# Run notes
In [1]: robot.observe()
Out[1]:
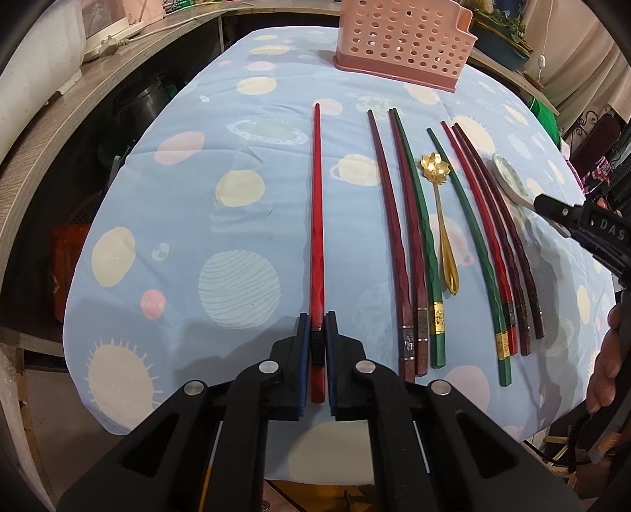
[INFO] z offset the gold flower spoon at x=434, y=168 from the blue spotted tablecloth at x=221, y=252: 1.4 inches.
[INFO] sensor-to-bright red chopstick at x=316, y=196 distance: 6.4 inches.
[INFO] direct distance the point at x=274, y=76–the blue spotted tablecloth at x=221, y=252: 9.2 inches.
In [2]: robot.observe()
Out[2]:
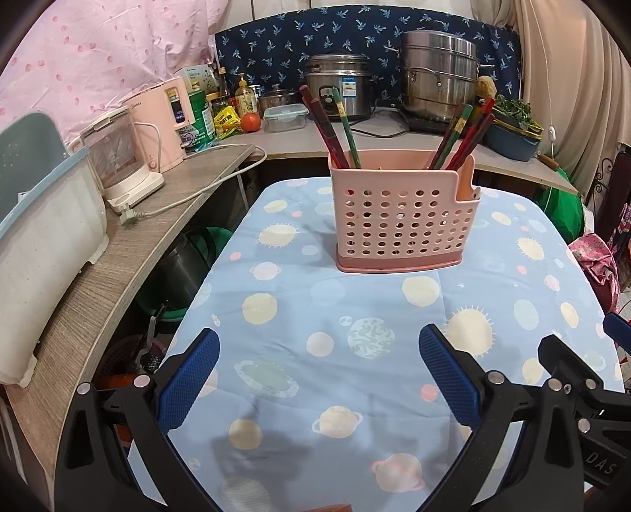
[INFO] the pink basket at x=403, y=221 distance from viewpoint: 10.4 inches.
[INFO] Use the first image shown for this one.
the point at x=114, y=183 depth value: 6.3 inches.
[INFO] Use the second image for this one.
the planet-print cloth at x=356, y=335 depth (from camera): 10.2 inches.
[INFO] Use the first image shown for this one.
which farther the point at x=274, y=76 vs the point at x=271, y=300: The point at x=274, y=76.
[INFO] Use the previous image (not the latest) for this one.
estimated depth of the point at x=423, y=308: 5.3 inches.
